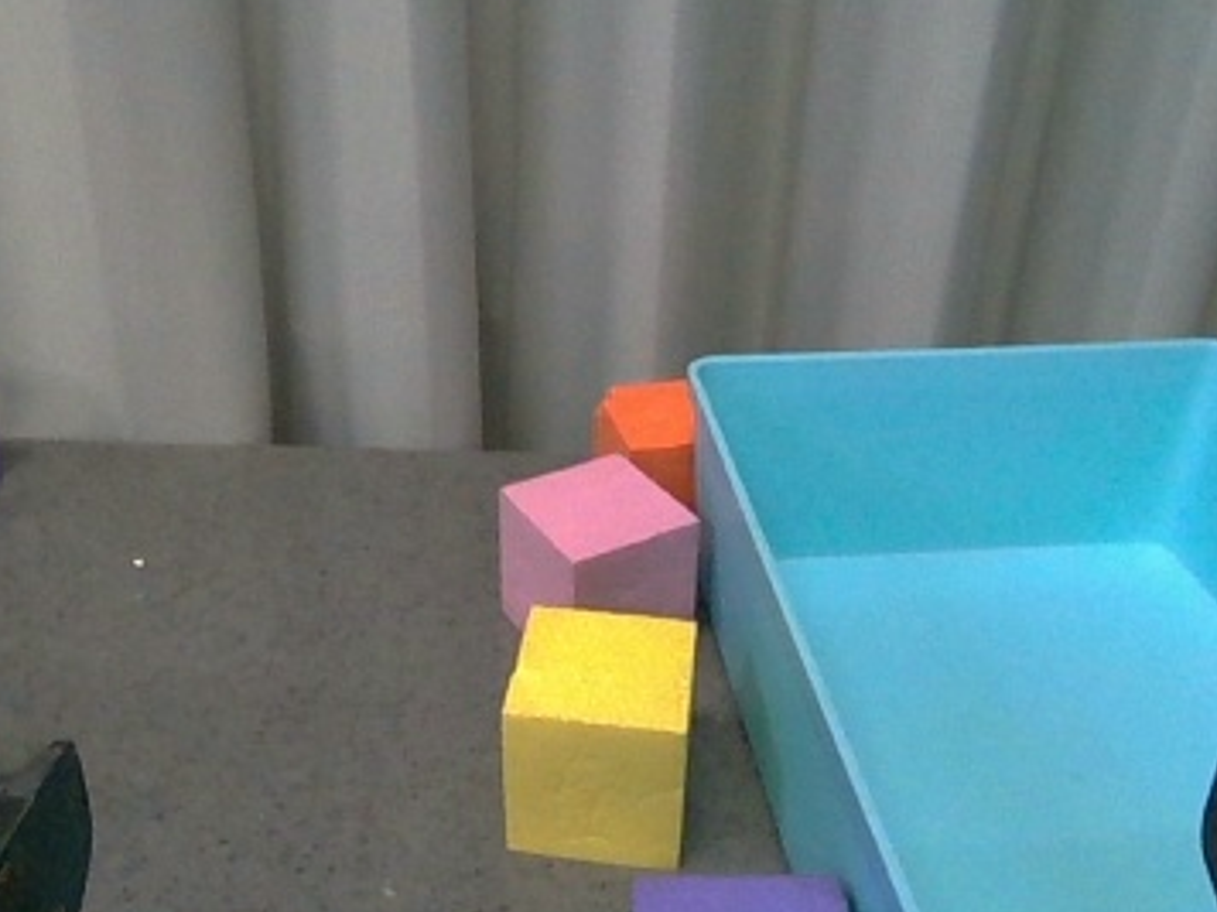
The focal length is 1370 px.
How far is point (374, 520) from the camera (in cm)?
64.6
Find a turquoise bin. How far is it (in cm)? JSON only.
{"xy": [1020, 578], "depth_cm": 59.6}
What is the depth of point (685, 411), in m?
0.614
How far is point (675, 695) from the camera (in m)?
0.435
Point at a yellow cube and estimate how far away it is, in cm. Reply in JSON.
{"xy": [599, 695], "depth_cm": 43.6}
